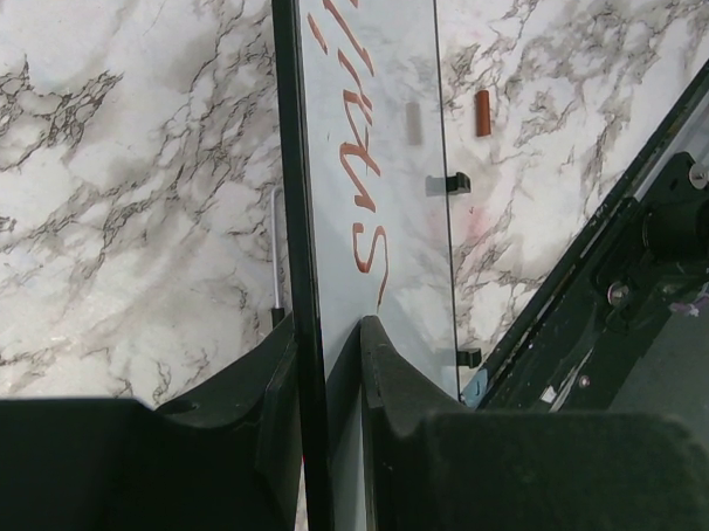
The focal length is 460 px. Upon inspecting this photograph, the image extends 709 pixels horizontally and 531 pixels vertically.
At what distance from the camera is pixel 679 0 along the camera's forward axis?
52.0 centimetres

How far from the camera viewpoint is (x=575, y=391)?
18.12 inches

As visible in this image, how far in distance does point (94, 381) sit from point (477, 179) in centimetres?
35.3

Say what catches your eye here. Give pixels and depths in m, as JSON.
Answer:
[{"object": "thin grey rod", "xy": [275, 252], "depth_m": 0.352}]

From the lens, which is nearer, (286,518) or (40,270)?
(286,518)

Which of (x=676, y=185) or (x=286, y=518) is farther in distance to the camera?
(x=676, y=185)

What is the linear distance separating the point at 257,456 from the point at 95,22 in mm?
359

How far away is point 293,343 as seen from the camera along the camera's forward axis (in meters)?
0.11

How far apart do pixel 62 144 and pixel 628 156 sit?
0.53m

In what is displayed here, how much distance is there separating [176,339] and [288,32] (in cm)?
27.4

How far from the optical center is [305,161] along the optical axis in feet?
0.36

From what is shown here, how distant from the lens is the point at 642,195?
497mm

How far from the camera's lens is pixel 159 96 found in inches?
12.90

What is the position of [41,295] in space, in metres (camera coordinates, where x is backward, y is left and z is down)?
(-0.302, 0.210, 0.020)

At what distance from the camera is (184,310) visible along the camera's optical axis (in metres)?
0.33

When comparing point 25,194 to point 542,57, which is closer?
point 25,194

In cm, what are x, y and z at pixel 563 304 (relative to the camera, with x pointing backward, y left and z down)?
(-45.9, -20.9, 3.9)

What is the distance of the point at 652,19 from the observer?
1.657 feet
